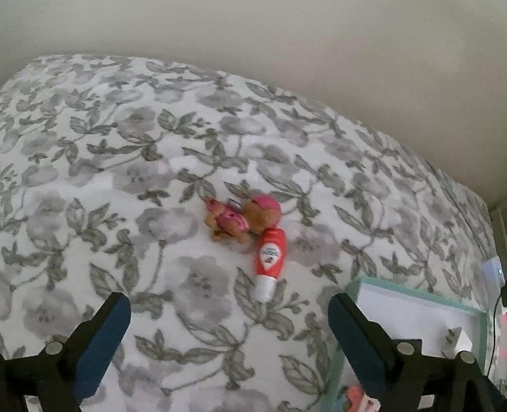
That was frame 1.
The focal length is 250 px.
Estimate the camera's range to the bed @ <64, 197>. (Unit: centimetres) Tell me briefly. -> Maybe 24.5 cm.
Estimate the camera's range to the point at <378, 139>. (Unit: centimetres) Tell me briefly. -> Its depth is about 42.3 cm.
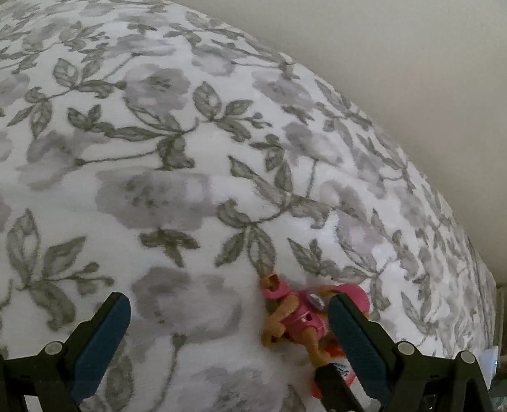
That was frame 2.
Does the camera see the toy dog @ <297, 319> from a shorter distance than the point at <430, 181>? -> yes
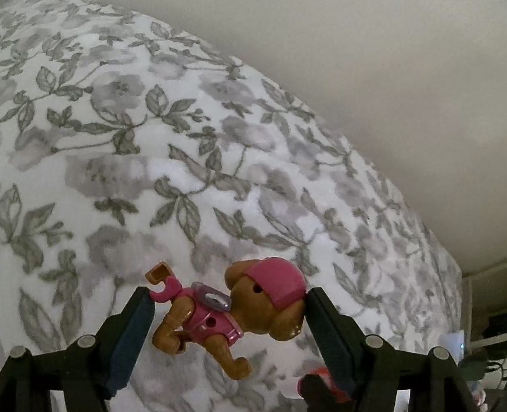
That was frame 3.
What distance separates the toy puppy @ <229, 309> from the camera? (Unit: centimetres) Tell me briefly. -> 11.2 cm.
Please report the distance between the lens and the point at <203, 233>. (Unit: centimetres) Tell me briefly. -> 20.9 cm from the camera.
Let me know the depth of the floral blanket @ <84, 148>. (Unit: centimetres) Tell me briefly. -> Approximately 18.8 cm.
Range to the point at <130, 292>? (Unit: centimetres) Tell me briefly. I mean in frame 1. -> Somewhere near 21.4 cm.
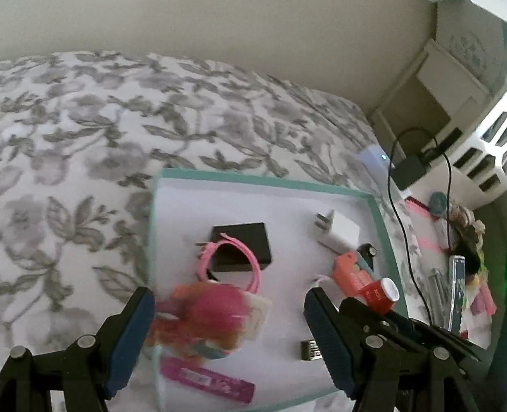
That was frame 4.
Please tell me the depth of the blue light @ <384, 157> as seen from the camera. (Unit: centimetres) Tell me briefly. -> 42.0 cm.
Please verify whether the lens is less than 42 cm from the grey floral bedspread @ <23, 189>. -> yes
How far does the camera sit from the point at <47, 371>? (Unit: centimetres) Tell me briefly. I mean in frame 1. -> Depth: 4.4 cm.
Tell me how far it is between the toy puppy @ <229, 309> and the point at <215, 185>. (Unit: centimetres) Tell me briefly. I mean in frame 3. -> Estimated: 13.2 cm.
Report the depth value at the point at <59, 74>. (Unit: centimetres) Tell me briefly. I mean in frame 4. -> Depth: 29.9 cm.
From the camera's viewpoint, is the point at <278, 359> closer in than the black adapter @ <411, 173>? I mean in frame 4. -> yes
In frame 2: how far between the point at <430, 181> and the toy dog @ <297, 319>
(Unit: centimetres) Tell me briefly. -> Just about 35.3 cm.
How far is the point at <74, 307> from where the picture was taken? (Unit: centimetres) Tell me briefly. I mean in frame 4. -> 16.7 cm, roughly.
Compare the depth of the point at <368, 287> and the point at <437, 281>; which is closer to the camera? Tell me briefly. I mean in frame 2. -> Going with the point at <368, 287>.
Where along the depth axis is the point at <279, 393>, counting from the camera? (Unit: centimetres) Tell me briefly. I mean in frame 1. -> 19.2 cm or so.
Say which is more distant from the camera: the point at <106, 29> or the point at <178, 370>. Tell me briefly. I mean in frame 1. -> Looks like the point at <106, 29>.
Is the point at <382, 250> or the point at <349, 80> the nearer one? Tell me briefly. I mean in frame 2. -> Looks like the point at <382, 250>.
